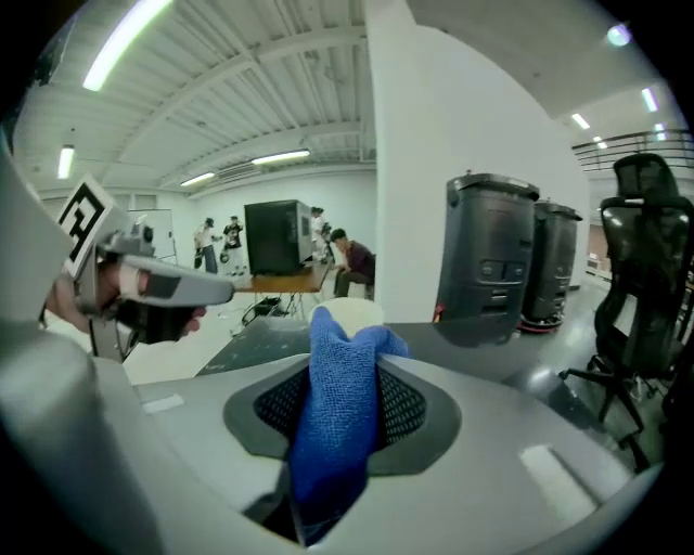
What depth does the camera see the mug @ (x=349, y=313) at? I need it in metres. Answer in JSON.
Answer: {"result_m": 0.19}
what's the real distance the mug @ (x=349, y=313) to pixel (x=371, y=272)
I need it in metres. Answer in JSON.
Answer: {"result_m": 1.90}
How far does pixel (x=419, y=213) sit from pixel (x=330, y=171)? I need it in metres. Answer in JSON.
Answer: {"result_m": 3.63}
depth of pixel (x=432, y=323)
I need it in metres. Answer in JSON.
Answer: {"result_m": 0.29}
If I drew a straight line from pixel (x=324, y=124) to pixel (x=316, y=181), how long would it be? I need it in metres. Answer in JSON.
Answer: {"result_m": 1.50}
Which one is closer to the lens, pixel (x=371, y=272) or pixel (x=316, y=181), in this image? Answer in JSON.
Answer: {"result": "pixel (x=371, y=272)"}
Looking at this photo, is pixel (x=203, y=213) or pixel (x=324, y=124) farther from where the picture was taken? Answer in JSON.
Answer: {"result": "pixel (x=203, y=213)"}
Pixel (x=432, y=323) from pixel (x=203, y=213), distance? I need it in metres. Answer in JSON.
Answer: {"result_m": 5.87}
